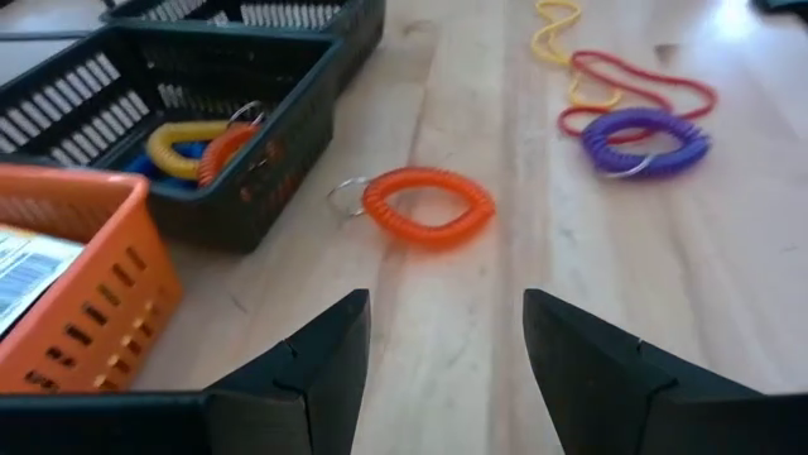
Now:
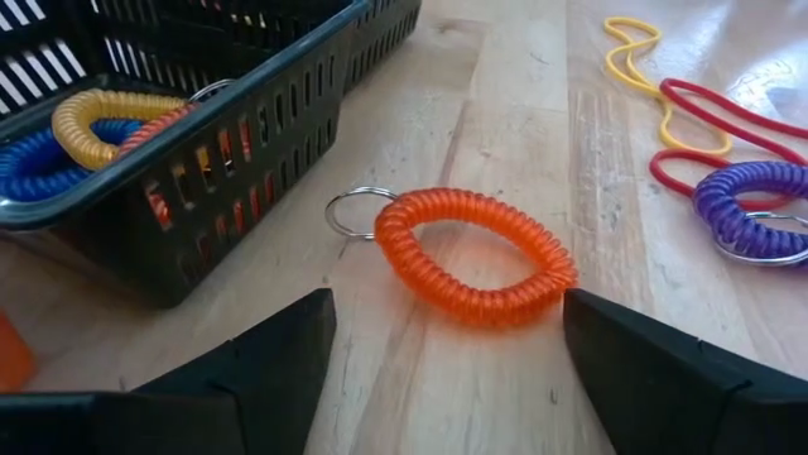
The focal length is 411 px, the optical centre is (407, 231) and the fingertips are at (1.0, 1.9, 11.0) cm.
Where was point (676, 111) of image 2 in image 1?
[582, 76]
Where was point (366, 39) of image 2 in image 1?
[346, 57]
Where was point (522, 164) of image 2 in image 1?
[466, 133]
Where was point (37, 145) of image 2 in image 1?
[138, 167]
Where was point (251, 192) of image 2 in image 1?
[286, 176]
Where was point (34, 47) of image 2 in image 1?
[116, 100]
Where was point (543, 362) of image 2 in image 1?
[478, 258]
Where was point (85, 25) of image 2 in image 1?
[145, 78]
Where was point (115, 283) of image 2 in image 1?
[217, 241]
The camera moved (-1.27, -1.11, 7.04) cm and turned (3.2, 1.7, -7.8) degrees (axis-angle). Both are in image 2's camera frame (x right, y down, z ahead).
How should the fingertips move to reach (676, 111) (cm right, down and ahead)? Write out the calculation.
Match in image 1: (582, 76)
Lens distortion: small
With the camera's turn undone = (582, 76) rotated by (-3.2, -1.7, 7.8) degrees = (582, 127)
Disparity in x = 582 - 676 = -94 px
Pixels from centre = 582 - 407 = 175 px
Depth = (focal length * move right - pixels from centre * move ahead) / disparity = (411 * (-1.27) - 175 * 7.04) / (-94) = (-521.97 - 1232) / (-94) = -1753.97 / (-94) = 18.7 cm
Right of the camera ≈ 12.5 cm
Down from the camera ≈ -5.5 cm
From the fingertips = (right, down, depth) - fingertips = (12.5, -5.5, 18.7) - (1.0, 1.9, 11.0) = (11.5, -7.4, 7.7) cm
Between the fingers? no
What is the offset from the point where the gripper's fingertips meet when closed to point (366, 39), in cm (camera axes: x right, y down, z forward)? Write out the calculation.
Match in image 1: (346, 57)
Lens distortion: small
With the camera's turn undone = (346, 57) rotated by (-3.2, -1.7, 7.8) degrees = (357, 75)
Disparity in y = 75 - 39 = 36 px
Pixels from centre = 75 - 231 = -156 px
Depth = (focal length * move down - pixels from centre * move ahead) / disparity = (411 * (-1.11) - (-156) * 7.04) / 36 = (-456.21 - (-1098.24)) / 36 = 642.03 / 36 = 17.8 cm
Right of the camera = (x - centre x) * depth / focal length = (366 - 407) * 17.8 / 411 = -1.8 cm
Down from the camera = (y - centre y) * depth / focal length = (39 - 231) * 17.8 / 411 = -8.3 cm
From the fingertips = (right, down, depth) - fingertips = (-1.8, -8.3, 17.8) - (1.0, 1.9, 11.0) = (-2.8, -10.2, 6.8) cm
Between the fingers? no
